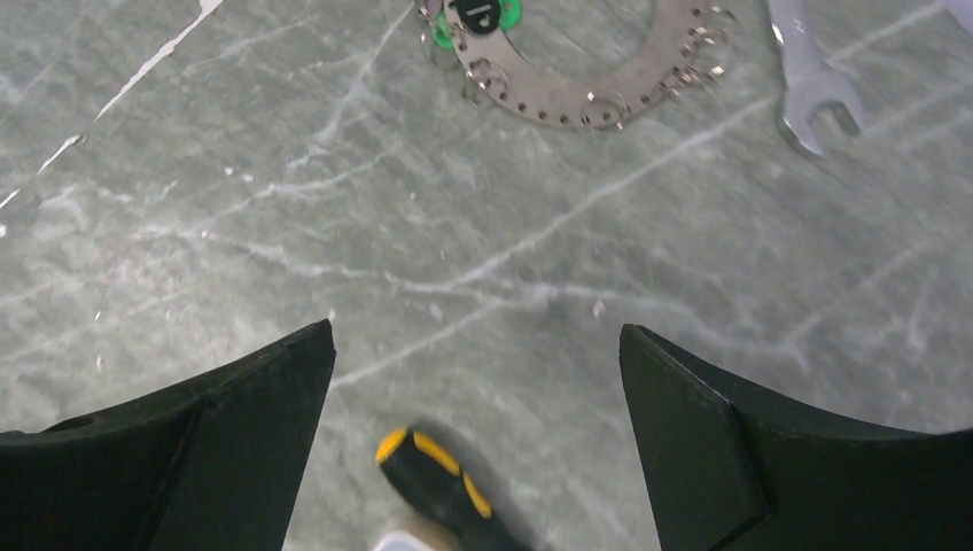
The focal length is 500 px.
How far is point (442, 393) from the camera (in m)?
0.261
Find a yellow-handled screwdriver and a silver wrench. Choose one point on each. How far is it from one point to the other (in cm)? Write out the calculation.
Yellow-handled screwdriver: pixel (430, 481), depth ≈ 23.3 cm
Silver wrench: pixel (819, 86), depth ≈ 26.2 cm
Gap in the image plane ≈ 28.3 cm
Depth gap = 26.2 − 23.3 = 2.9 cm
Total distance = √(gap in the image plane² + depth gap²) = √(28.3² + 2.9²) = 28.4 cm
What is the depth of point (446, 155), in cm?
26.4
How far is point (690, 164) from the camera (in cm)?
26.7
